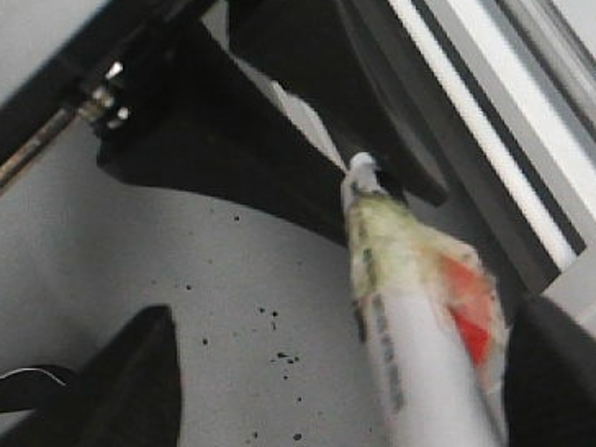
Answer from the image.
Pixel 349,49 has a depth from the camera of 16.6 cm.
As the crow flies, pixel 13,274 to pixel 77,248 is 9.0 cm.
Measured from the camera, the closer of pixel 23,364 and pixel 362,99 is pixel 362,99.
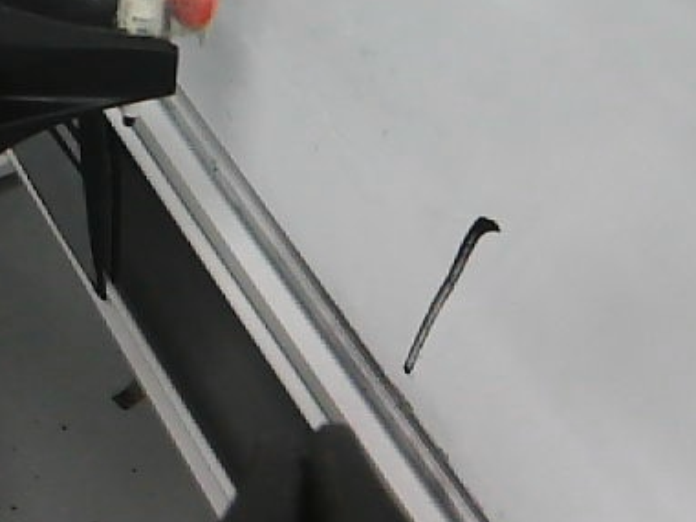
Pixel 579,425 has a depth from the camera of 27.2 cm.
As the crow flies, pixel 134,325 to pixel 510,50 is 60.2 cm.
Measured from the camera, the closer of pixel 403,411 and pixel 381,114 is pixel 381,114.
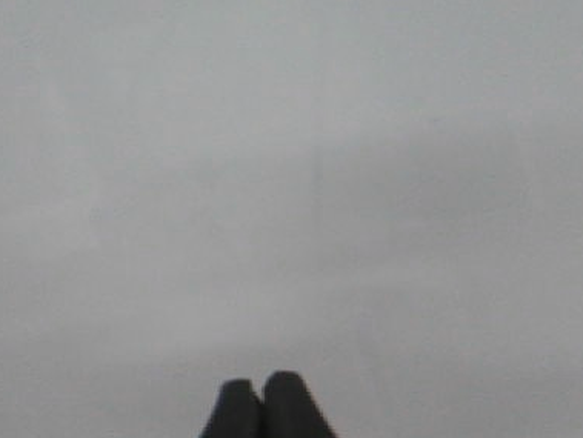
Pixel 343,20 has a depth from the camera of 19.2 cm.
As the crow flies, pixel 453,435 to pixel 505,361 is 4.1 cm.
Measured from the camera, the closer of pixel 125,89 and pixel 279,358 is pixel 125,89.
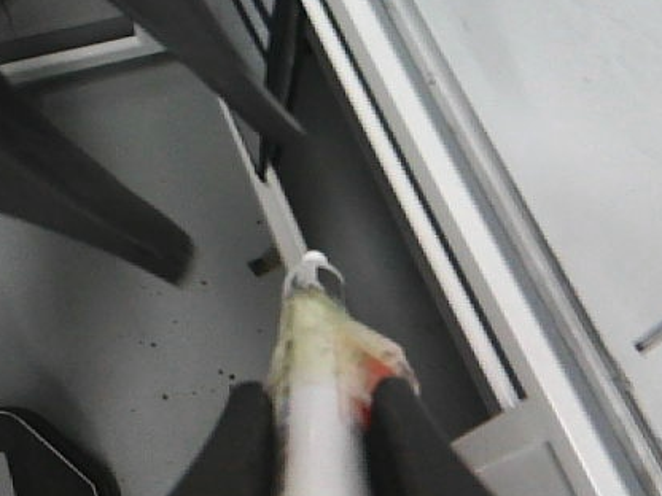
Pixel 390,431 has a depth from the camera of 9.5 cm.
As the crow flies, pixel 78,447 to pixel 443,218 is 85.9 cm.
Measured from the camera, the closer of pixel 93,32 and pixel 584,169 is pixel 584,169.
